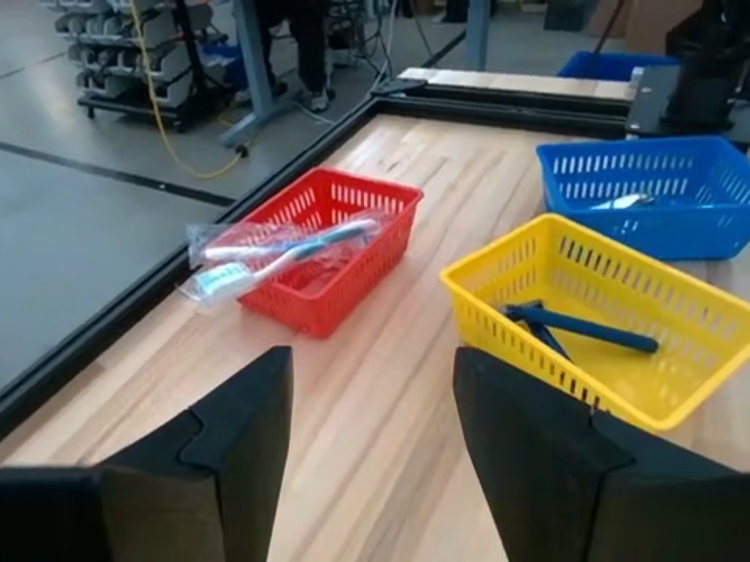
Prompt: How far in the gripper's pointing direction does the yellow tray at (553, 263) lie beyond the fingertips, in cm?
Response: Roughly 26.2 cm ahead of the tips.

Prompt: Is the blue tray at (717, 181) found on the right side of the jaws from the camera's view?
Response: Yes.

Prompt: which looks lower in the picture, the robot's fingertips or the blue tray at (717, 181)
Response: The robot's fingertips are lower in the picture.

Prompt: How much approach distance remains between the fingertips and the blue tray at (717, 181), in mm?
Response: 325 mm in the pointing direction.

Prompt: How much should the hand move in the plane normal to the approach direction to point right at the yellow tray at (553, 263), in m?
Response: The gripper should go 0.155 m to the right and 0.057 m down.

